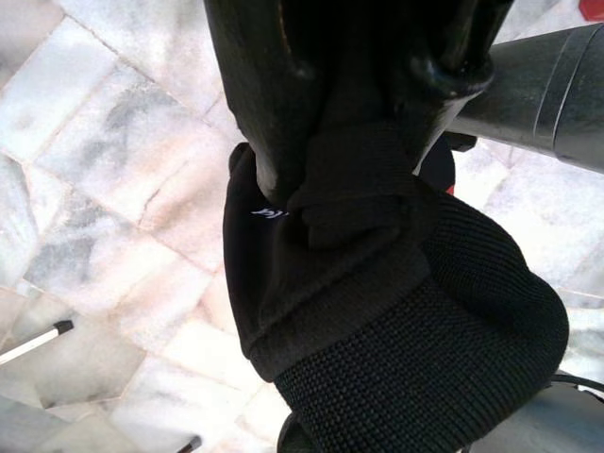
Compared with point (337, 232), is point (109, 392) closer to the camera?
no

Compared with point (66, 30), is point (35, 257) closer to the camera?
no

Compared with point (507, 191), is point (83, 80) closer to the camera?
yes

